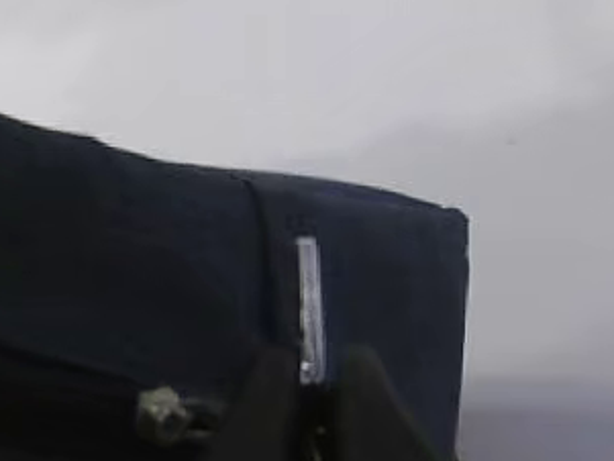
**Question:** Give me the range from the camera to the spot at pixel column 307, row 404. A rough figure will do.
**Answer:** Approximately 10 cm

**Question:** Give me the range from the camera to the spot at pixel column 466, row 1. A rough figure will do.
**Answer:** Approximately 39 cm

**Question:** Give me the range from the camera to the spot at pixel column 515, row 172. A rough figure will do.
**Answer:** Approximately 34 cm

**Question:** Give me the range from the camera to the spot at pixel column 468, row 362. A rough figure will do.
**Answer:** Approximately 31 cm

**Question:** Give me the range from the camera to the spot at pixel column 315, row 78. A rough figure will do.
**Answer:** Approximately 41 cm

